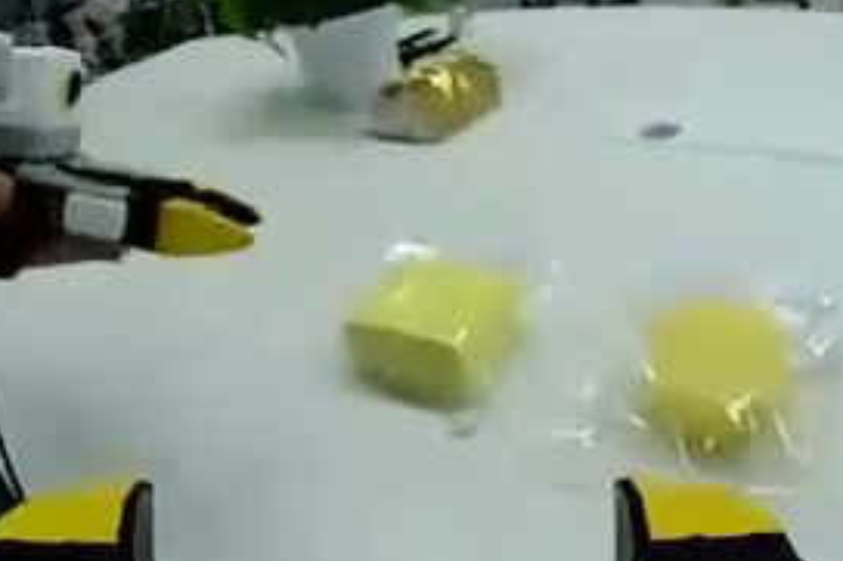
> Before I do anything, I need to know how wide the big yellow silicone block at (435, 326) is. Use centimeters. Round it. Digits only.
9
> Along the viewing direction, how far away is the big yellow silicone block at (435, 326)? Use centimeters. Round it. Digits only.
35
